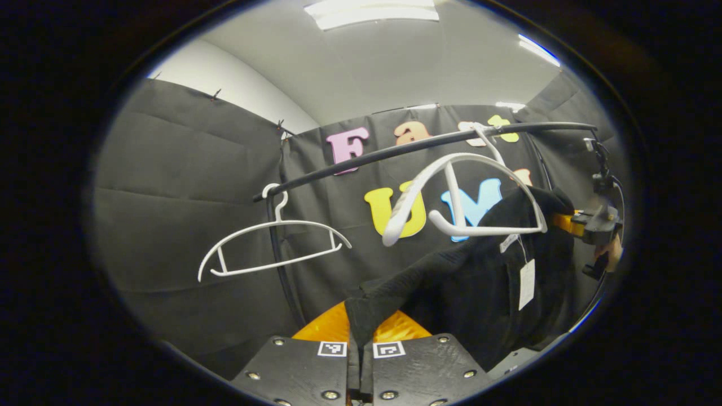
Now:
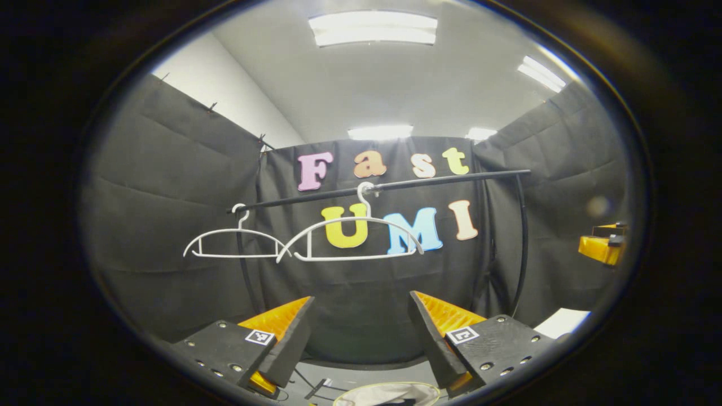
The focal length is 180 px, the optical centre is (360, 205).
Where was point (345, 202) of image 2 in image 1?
[392, 181]
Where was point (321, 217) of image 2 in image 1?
[365, 203]
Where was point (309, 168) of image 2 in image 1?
[342, 148]
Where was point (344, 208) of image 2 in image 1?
[393, 189]
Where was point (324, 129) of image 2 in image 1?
[346, 119]
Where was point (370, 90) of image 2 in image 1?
[385, 74]
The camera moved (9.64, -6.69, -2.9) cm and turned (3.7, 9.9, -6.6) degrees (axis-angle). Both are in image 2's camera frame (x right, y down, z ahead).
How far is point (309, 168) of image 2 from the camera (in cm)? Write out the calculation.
Same point in image 1: (342, 148)
Lens distortion: too large to triangulate
Estimated depth ≈ 122.3 cm
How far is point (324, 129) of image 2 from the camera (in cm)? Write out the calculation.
Same point in image 1: (346, 119)
Lens distortion: too large to triangulate
Estimated depth ≈ 304.7 cm
